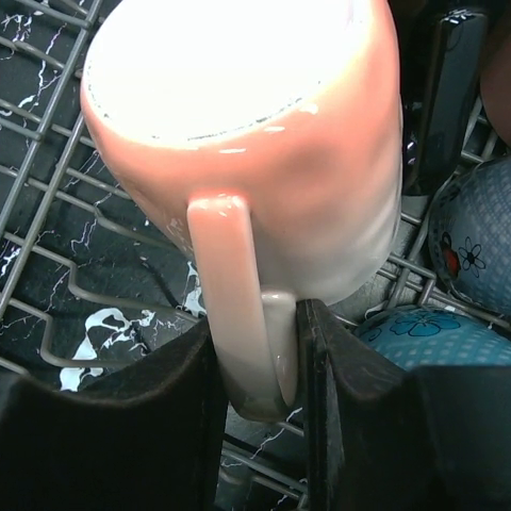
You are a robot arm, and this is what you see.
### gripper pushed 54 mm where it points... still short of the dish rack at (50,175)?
Yes

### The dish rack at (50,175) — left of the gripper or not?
Yes

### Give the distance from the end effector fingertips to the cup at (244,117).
About 8.0 cm

